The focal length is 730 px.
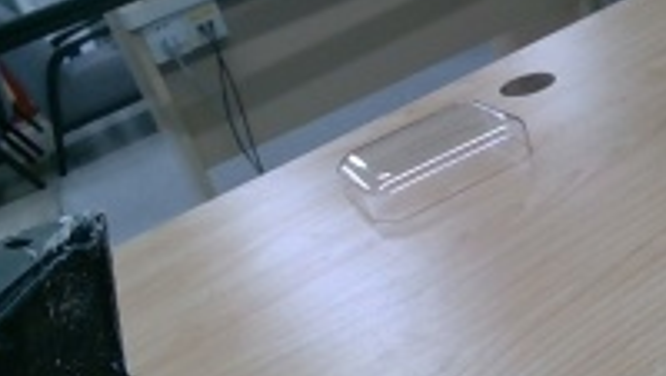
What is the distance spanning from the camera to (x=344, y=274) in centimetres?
46.7

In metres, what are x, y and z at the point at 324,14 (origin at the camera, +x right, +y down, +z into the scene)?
(-0.012, -0.315, 1.346)

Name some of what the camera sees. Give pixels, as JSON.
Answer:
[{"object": "clear lid", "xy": [437, 158]}]

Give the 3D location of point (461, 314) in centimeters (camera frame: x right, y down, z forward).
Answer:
(7.0, 6.9, 38.6)

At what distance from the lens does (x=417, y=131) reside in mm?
608

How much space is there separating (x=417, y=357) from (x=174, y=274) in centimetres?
25.0

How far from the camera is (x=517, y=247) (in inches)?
16.56

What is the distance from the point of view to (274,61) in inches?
52.98

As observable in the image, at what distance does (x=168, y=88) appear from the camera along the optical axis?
1.308 m

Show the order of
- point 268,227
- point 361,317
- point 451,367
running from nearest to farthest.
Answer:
1. point 451,367
2. point 361,317
3. point 268,227

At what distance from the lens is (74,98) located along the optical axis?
2.818 m

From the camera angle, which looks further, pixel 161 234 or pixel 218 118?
pixel 218 118

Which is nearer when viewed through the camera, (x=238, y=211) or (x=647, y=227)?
(x=647, y=227)

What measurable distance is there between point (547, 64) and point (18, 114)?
8.428 ft

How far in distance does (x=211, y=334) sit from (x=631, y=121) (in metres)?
0.326

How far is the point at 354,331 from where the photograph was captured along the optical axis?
1.337 feet

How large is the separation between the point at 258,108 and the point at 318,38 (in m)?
0.169

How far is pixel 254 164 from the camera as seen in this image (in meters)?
1.397
